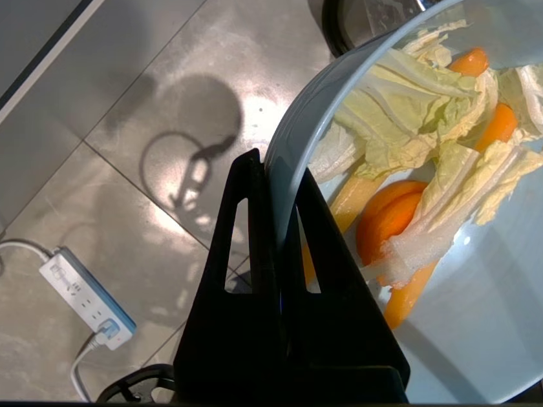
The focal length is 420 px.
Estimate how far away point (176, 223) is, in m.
0.792
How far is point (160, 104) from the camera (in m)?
0.751
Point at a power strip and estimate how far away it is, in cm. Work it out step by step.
Location: (63, 271)
Opposite edges: (51, 258), (126, 340)
Apparent size = sqrt((126 - 51)^2 + (340 - 258)^2) = 111 px
Actual size: about 20.9 cm
Distance = focal length * actual size / apparent size = 420 * 20.9 / 111 = 79.1 cm
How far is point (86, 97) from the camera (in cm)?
51.0
